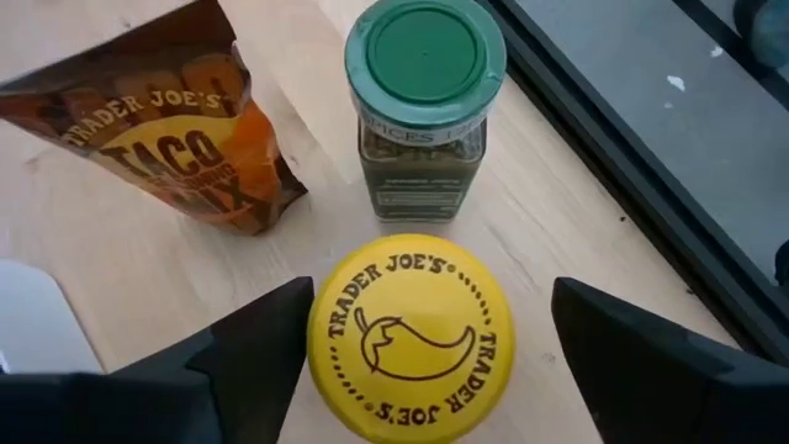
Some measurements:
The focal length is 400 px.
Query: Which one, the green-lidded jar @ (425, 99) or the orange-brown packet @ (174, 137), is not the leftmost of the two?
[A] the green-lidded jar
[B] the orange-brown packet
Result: A
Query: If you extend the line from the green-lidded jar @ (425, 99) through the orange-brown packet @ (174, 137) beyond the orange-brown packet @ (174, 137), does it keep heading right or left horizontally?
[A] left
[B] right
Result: A
